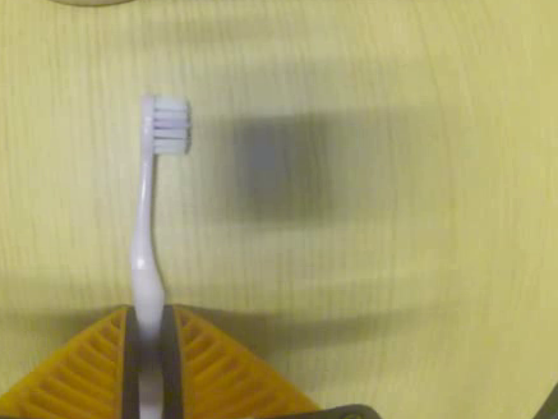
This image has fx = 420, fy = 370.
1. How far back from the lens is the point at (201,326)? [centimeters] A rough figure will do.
The depth is 12 centimeters.
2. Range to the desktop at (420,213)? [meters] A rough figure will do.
I'd estimate 0.13 meters.
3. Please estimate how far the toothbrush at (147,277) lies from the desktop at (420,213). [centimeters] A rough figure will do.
I'd say 9 centimeters.
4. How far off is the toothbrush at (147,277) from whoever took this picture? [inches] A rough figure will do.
Maybe 5 inches.
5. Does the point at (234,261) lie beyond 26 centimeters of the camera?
no
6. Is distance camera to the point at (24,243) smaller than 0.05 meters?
no
